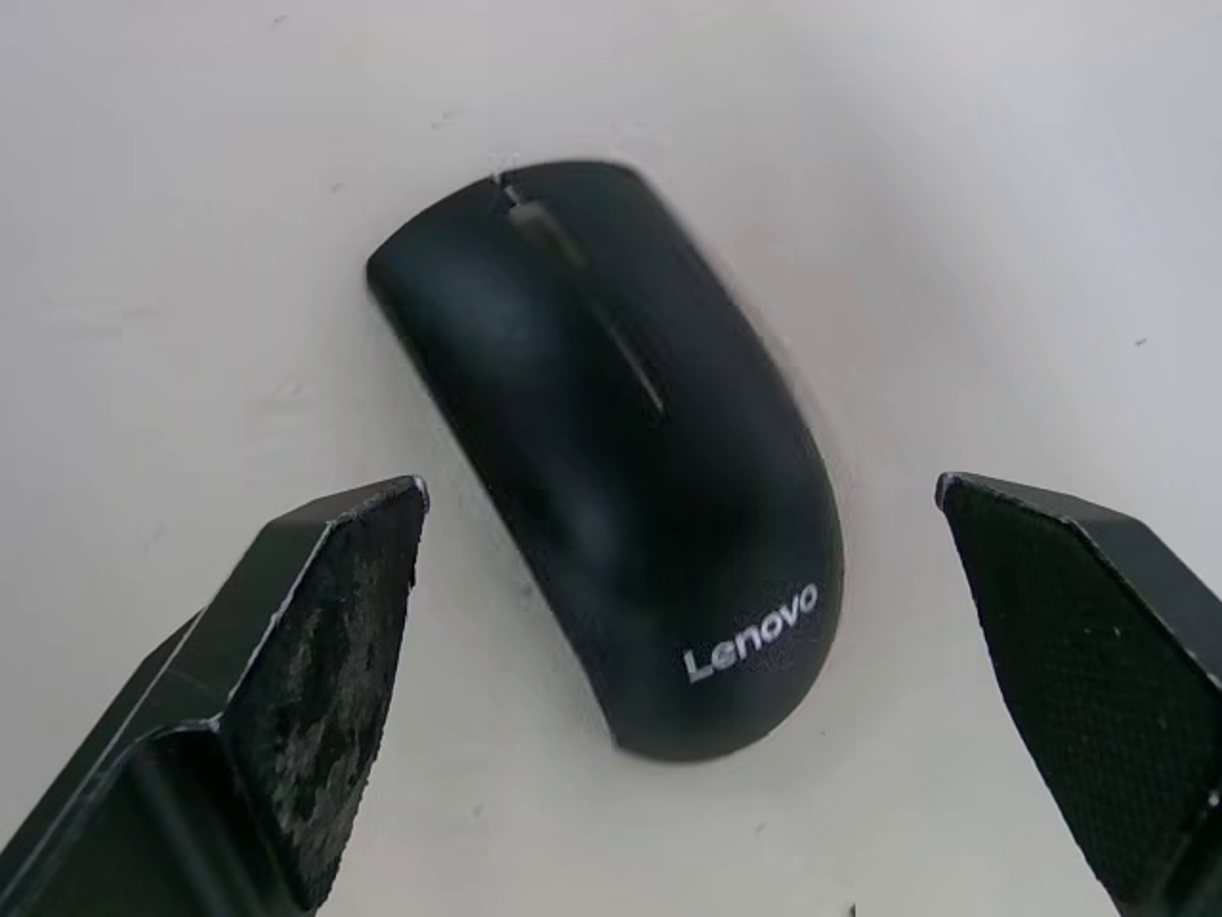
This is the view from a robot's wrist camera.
the glossy mouse cover at (621, 411) camera distance = 11.5 centimetres.
the glossy mouse cover at (621, 411) - width = 5.5 centimetres.
the glossy mouse cover at (621, 411) measured length = 10.4 centimetres.
